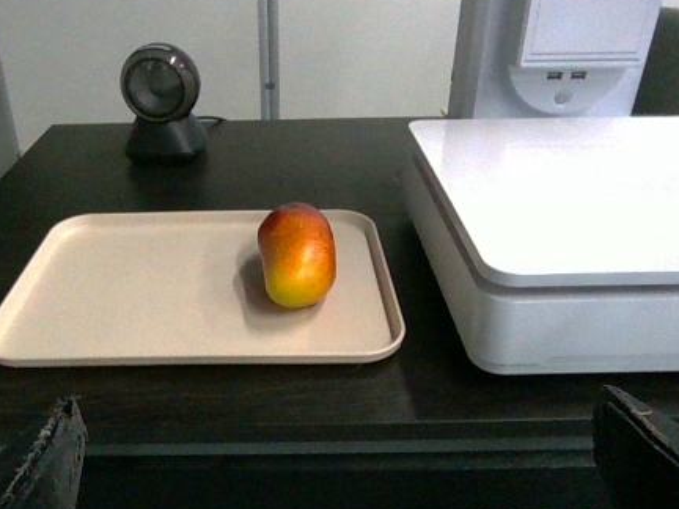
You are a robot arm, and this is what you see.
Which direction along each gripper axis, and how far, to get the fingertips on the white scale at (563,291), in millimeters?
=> right by 161 mm; down by 132 mm; forward by 239 mm
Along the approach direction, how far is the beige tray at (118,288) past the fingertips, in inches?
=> 14.3 in
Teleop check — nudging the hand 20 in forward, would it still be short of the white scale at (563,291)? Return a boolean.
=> false
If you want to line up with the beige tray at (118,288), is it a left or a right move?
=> left
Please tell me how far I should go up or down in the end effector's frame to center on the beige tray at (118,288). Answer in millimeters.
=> down by 207 mm
